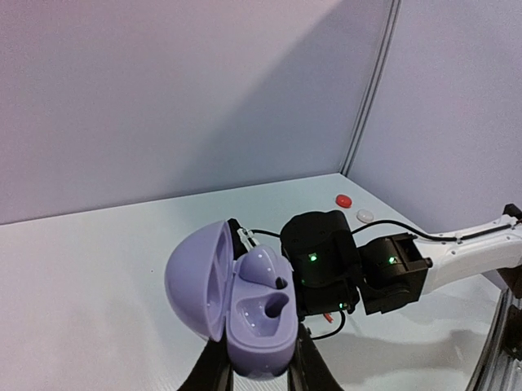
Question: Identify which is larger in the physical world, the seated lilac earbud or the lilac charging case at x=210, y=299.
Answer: lilac charging case

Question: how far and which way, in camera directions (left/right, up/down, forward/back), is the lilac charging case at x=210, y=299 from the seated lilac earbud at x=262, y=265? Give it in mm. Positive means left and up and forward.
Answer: +14, -5, -17

